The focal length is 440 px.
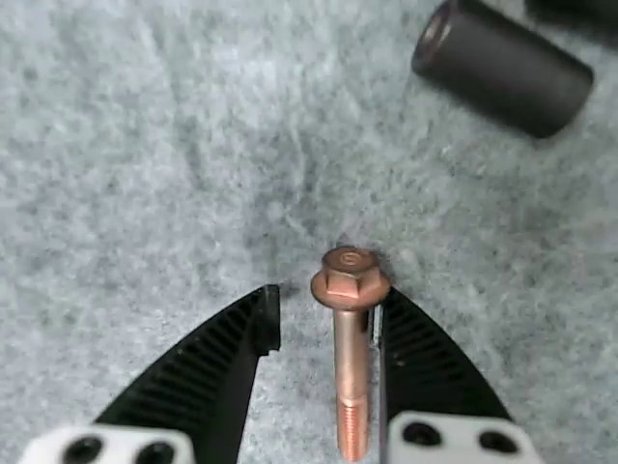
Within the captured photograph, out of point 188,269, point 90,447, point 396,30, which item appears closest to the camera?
point 90,447

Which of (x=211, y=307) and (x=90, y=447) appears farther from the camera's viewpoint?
(x=211, y=307)

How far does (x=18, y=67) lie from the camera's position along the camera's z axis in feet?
0.334

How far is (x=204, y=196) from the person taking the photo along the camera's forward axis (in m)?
0.113

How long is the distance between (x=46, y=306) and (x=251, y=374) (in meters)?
0.063

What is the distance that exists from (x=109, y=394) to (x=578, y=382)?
0.477ft

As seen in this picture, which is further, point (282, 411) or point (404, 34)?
point (282, 411)

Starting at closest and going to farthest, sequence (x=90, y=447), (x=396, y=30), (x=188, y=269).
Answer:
(x=90, y=447), (x=396, y=30), (x=188, y=269)

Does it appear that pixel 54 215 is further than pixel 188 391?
Yes

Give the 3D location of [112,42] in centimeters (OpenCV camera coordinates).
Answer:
(-4.2, -4.2, 10.0)

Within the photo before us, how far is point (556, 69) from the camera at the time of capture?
89 millimetres

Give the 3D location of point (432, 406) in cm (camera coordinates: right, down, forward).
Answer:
(2.5, 3.3, 8.1)

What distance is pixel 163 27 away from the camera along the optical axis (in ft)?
0.324

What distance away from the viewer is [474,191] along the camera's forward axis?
0.369ft

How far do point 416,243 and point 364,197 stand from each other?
0.76 inches

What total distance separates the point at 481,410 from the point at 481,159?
0.059m

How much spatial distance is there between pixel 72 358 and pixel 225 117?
87 mm

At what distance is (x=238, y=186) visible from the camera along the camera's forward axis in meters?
0.112

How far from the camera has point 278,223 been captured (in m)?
0.116

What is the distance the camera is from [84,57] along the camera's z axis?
101 mm

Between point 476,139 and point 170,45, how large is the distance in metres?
0.076

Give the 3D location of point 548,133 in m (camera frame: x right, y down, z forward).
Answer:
(0.056, -0.020, 0.097)

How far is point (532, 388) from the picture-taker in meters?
0.136
